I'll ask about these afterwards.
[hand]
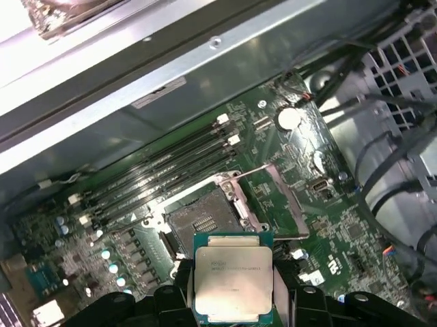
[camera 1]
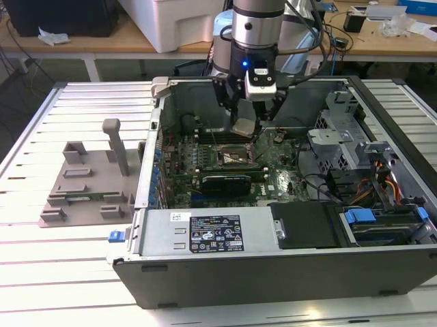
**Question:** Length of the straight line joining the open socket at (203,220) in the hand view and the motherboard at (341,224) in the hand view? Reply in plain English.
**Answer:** The distance separating the open socket at (203,220) in the hand view and the motherboard at (341,224) in the hand view is roughly 13.1 cm.

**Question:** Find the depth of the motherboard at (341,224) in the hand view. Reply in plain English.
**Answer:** The camera sees the motherboard at (341,224) in the hand view at a depth of 25.4 cm.

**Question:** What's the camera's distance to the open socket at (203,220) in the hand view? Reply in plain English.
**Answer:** In camera coordinates, the open socket at (203,220) in the hand view has a depth of 25.0 cm.

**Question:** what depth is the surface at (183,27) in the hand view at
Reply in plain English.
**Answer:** The estimated depth of the surface at (183,27) in the hand view from the camera is 9.9 cm.

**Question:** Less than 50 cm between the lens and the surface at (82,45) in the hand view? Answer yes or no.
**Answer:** Yes

